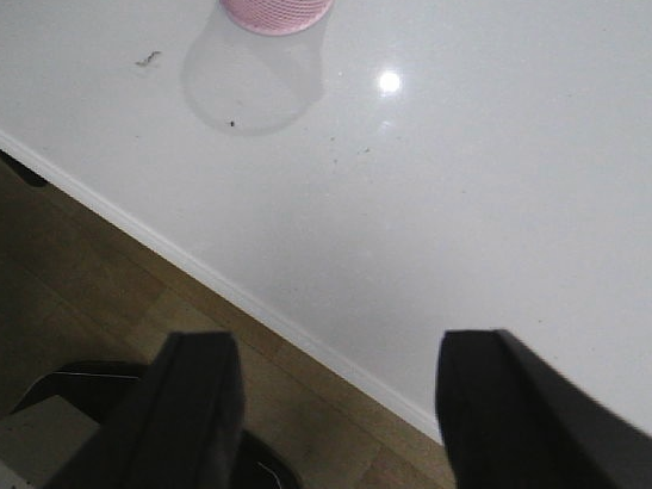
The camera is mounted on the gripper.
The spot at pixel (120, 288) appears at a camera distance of 1172 millimeters.
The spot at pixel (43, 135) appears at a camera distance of 371 millimeters.
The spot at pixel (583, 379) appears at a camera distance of 325 millimeters.
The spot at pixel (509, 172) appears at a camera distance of 361 millimeters.
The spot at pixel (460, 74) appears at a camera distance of 382 millimeters.
